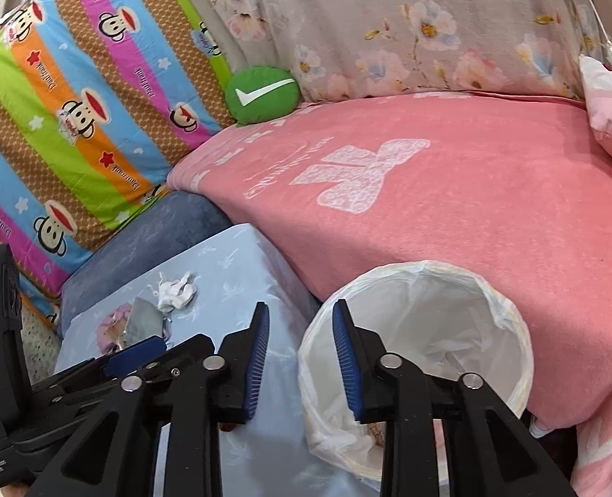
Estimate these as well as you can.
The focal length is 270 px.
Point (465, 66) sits 22.8 in from the camera.
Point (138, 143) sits 36.1 in from the camera.
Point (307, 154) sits 26.2 in from the camera.
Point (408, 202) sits 15.3 in from the camera.
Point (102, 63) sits 25.8 in from the camera.
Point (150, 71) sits 32.7 in from the camera.
